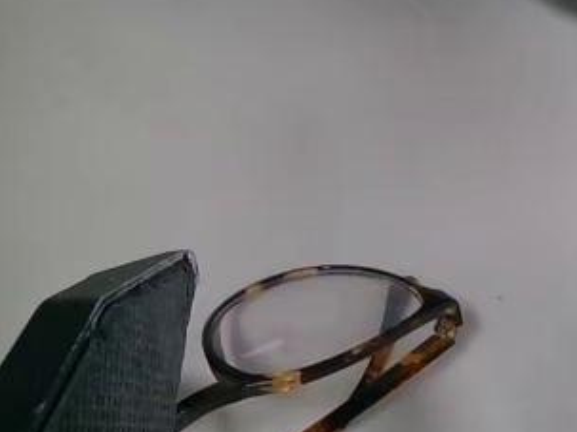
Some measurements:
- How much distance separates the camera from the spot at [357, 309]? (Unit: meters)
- 0.196 m
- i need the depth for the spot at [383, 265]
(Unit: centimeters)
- 20.5 cm
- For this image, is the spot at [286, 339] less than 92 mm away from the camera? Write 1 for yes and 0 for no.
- 0
